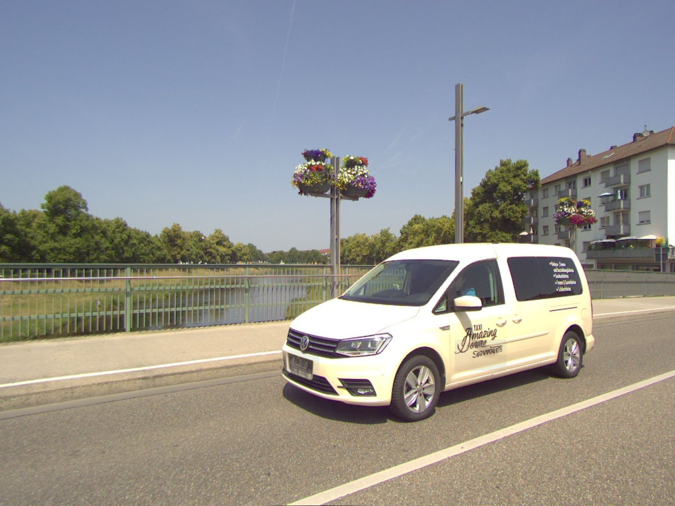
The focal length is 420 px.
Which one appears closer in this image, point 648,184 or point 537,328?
point 537,328

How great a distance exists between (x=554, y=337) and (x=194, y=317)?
652 centimetres

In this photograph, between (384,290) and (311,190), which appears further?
(311,190)

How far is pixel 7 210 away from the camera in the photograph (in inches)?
2999

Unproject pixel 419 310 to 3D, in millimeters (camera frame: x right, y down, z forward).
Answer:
(868, 582, 4447)

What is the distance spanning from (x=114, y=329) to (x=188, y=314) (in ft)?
4.57

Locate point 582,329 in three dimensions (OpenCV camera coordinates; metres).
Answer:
(3.52, 1.06, 6.14)

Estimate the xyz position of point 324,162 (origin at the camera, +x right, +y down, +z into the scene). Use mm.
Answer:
(-341, -2224, 10573)

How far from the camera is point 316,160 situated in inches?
402

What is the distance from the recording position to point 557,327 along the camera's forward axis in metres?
5.70

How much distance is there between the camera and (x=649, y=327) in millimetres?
10625

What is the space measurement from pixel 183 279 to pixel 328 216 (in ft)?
13.1

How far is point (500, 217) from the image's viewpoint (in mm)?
64721

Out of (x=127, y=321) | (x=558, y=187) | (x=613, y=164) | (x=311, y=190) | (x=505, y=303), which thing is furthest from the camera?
(x=558, y=187)

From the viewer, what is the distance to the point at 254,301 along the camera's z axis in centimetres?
945

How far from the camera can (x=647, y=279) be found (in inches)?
904

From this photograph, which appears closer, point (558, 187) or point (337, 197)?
point (337, 197)

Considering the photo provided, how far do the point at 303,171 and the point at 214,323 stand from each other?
405 centimetres

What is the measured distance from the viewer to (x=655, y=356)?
23.1ft

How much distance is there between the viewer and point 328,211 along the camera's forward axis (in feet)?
35.3

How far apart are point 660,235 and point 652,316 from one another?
41.0 metres

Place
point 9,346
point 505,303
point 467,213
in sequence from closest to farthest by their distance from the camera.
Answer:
point 505,303
point 9,346
point 467,213

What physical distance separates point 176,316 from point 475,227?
60.7 meters
